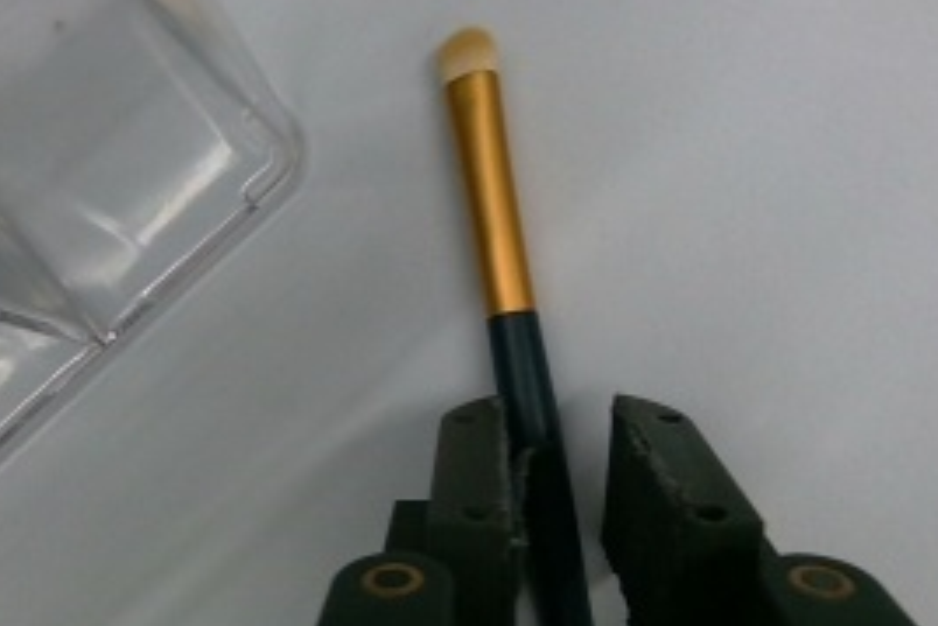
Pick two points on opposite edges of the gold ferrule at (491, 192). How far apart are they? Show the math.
True size ≈ 3.4 cm
Edges: (470, 76), (514, 310)
Size in the image = sqrt((514 - 470)^2 + (310 - 76)^2) = 238 px
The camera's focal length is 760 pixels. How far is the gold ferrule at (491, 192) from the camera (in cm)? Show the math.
Depth = focal length * true size / size in the image = 760 * 3.4 / 238 = 10.9 cm
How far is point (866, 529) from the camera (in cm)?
10.8
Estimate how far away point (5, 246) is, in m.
0.112
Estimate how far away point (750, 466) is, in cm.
10.9
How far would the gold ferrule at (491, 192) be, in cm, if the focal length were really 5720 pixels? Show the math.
Depth = focal length * true size / size in the image = 5720 * 3.4 / 238 = 81.7 cm
